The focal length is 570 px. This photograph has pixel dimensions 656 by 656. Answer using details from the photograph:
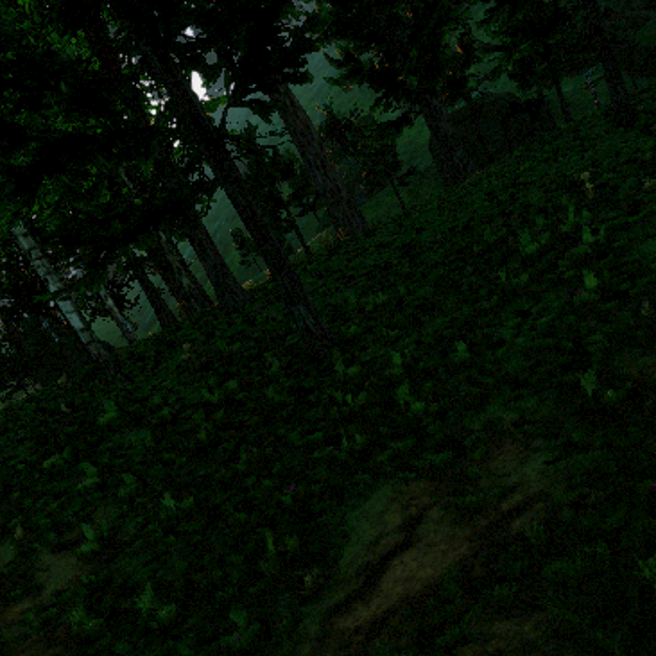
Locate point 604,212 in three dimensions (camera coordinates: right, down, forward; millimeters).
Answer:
(5430, -2233, 10845)

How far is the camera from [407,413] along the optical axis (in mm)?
7834

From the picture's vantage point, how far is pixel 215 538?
7.62 meters

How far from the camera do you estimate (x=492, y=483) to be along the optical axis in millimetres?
5968

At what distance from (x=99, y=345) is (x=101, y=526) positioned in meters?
7.14

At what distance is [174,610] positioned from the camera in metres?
6.54

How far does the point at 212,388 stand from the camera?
12.9 metres

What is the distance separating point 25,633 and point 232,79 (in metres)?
10.9

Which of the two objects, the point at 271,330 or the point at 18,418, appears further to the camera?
the point at 18,418

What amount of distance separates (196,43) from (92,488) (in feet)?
27.2

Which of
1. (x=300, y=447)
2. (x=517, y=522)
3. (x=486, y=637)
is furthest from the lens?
(x=300, y=447)

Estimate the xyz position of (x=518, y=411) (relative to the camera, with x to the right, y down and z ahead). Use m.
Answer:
(2.43, 1.07, 6.93)

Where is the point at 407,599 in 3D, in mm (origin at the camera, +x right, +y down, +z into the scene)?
(719, 2449, 4873)

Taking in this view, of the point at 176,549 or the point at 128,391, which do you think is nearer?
the point at 176,549

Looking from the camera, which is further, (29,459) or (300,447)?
(29,459)

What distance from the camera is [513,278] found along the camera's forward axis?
375 inches

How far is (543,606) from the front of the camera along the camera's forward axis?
3842 mm

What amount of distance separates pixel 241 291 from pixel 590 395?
12505 millimetres

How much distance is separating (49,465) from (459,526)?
32.6 feet

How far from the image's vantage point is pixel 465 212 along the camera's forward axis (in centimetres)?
1604

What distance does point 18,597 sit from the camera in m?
9.32

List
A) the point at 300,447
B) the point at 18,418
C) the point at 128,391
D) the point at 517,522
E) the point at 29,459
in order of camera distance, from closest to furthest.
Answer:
the point at 517,522, the point at 300,447, the point at 29,459, the point at 128,391, the point at 18,418

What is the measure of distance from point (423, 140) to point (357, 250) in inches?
1355
